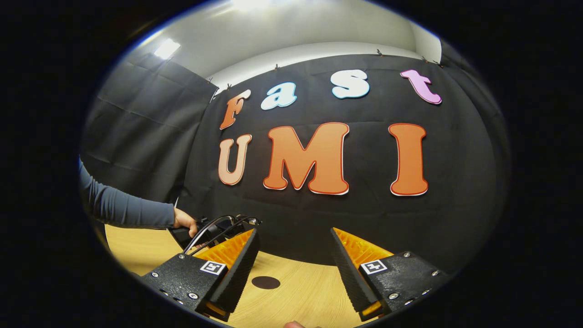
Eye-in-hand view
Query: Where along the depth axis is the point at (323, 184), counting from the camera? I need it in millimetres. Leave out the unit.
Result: 498
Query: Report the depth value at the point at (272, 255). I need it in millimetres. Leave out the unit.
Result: 572
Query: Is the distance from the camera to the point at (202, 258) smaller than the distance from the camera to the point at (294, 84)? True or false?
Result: True
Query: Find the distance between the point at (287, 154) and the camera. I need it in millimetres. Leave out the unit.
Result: 583
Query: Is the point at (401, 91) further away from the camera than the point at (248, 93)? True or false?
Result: False
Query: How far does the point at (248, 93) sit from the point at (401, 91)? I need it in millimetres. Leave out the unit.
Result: 915
